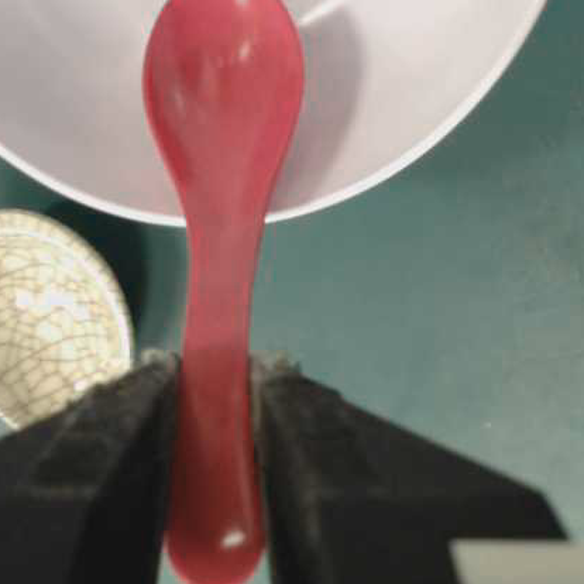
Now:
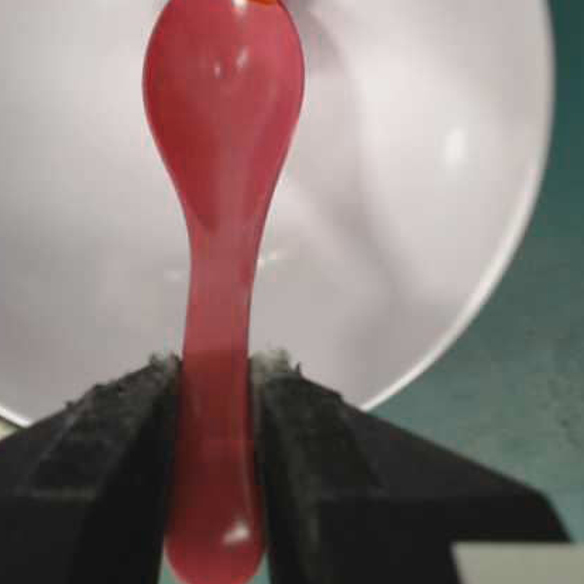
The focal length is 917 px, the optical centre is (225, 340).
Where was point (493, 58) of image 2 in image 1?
out of view
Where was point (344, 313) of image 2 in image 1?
[386, 81]
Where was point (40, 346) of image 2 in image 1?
[82, 125]
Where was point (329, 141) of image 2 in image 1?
out of view
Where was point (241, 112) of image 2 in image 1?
moved
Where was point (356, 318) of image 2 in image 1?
[397, 83]
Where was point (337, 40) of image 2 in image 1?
out of view
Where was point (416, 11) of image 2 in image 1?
out of view
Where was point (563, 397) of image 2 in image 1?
out of view
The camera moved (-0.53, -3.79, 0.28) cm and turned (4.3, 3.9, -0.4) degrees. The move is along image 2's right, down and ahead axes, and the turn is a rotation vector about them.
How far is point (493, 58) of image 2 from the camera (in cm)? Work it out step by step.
In image 1: out of view, so can't triangulate
Depth by eye ~ 19.4 cm
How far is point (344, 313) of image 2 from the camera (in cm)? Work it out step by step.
In image 1: (386, 81)
Lens distortion: small
Without the rotation = (386, 81) rotated by (-4.3, -3.9, 0.4) degrees = (322, 157)
Disparity in y = 157 - 313 = -156 px
Pixels from centre = 157 - 340 = -183 px
Depth = (focal length * move down - pixels from centre * move ahead) / disparity = (917 * (-3.79) - (-183) * 0.28) / (-156) = (-3475.43 - (-51.24)) / (-156) = -3424.19 / (-156) = 21.9 cm
